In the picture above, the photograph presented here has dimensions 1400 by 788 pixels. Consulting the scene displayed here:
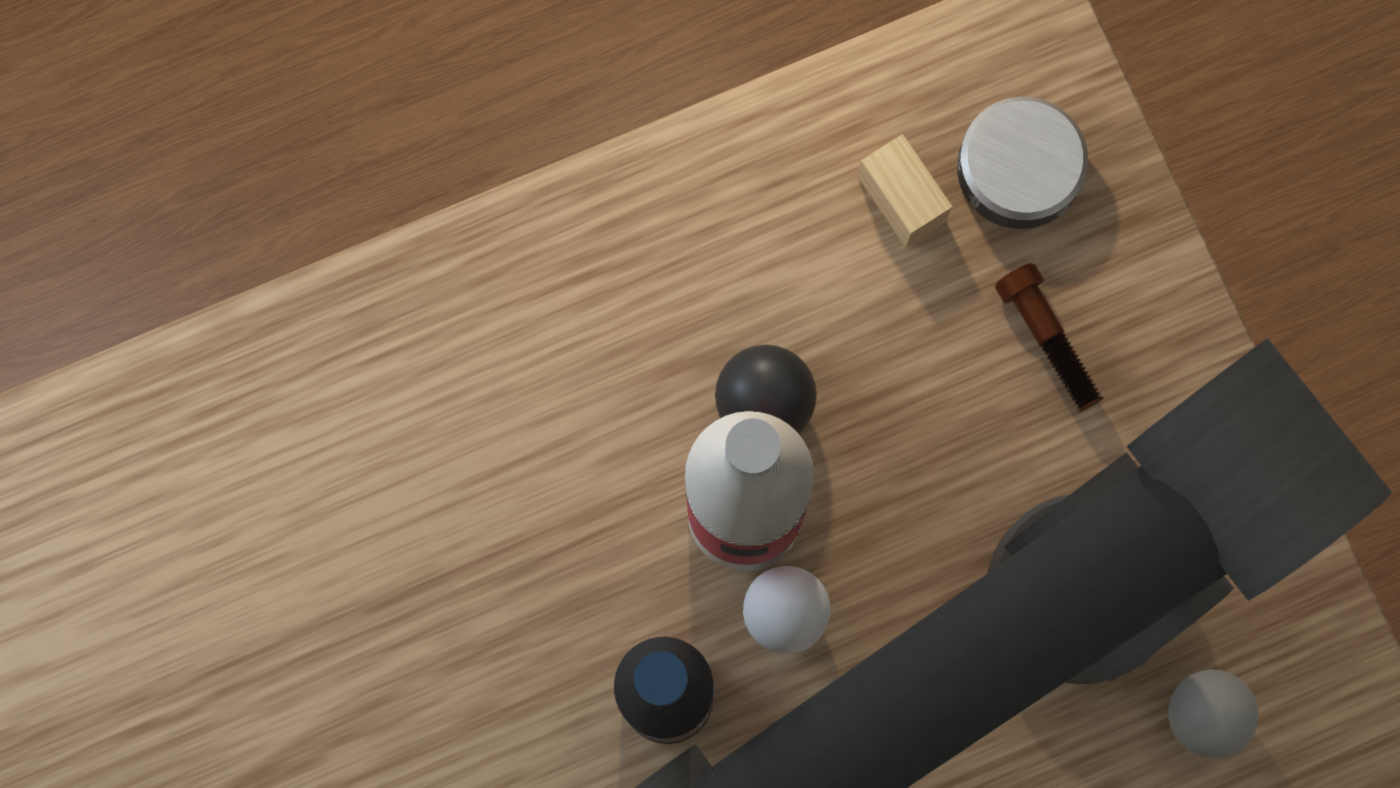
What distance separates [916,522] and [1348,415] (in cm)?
85.9

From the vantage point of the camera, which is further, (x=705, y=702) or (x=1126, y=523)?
(x=705, y=702)

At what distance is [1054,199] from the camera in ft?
5.29

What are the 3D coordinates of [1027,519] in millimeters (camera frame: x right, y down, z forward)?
(212, 81, 1577)

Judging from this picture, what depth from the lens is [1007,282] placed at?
161.2 centimetres

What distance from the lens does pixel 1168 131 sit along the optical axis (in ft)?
7.79

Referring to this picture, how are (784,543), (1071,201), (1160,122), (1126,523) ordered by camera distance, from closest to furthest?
(1126,523), (784,543), (1071,201), (1160,122)

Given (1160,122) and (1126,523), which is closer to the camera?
(1126,523)

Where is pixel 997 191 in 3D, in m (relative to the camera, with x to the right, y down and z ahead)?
(0.198, -0.134, 1.615)

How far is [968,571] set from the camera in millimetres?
1607

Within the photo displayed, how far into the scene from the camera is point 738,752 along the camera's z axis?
1386 millimetres

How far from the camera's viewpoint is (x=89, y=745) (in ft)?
5.21

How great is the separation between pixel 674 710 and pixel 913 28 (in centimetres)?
52.9

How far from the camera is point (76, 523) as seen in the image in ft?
5.30

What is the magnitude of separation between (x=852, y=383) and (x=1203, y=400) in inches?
16.94

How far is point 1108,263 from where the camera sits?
164.2 centimetres

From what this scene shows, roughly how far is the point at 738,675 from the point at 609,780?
0.355 ft

